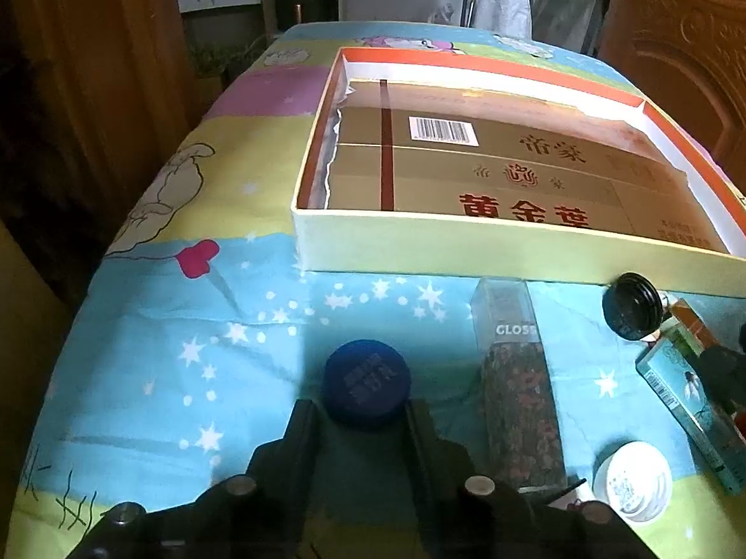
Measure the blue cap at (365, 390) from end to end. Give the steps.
Real size ≈ 2.9 cm
Edge pixels: (361, 428), (371, 340)
Size in the image = √((371 - 361)² + (428 - 340)²) = 89 px
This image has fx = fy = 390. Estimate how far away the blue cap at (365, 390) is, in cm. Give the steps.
Distance from the camera = focal length × real size / size in the image = 390 × 2.9 / 89 = 12.7 cm
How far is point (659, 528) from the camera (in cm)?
9.6
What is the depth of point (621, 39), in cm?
71.3
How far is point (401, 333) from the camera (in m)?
0.15
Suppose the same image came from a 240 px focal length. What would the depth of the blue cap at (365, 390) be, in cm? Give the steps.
Distance from the camera = focal length × real size / size in the image = 240 × 2.9 / 89 = 7.8 cm
